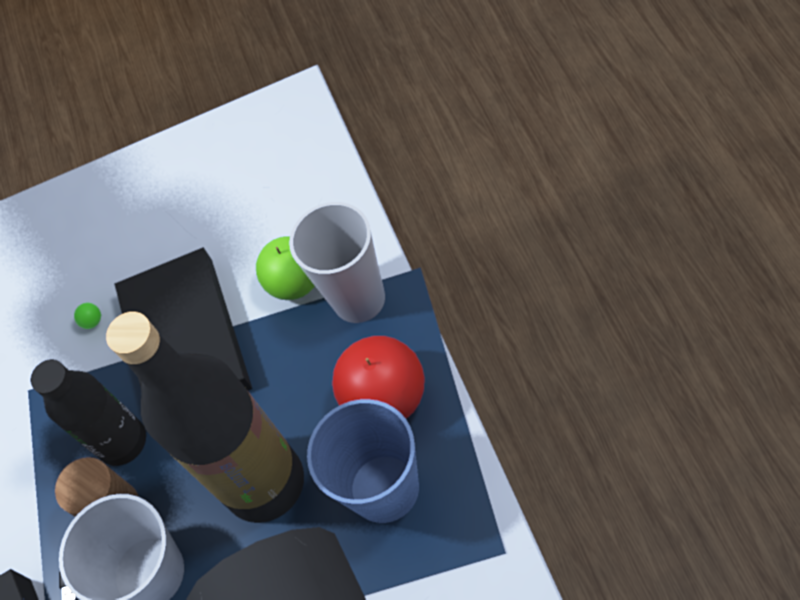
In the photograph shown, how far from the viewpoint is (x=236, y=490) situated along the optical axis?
2.956 feet

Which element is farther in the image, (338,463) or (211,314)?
(211,314)

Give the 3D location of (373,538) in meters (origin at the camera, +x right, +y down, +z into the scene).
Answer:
(-0.022, 0.202, 0.951)

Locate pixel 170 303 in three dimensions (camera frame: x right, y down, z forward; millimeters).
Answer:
(-218, 3, 1068)

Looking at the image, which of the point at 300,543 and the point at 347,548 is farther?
the point at 347,548

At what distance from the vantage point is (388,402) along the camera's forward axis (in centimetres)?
94.2

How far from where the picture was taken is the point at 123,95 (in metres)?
2.287

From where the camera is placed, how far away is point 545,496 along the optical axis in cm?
173.3

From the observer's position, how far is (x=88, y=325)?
1.090 meters

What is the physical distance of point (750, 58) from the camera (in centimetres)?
204.1

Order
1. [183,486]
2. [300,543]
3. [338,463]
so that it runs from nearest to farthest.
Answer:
[300,543] < [338,463] < [183,486]

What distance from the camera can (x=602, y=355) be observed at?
1.825 meters

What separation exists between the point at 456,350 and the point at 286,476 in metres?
0.957

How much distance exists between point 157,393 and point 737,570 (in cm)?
112.1

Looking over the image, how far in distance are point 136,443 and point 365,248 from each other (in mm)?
281

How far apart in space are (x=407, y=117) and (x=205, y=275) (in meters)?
1.116

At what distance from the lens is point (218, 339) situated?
104.0 centimetres
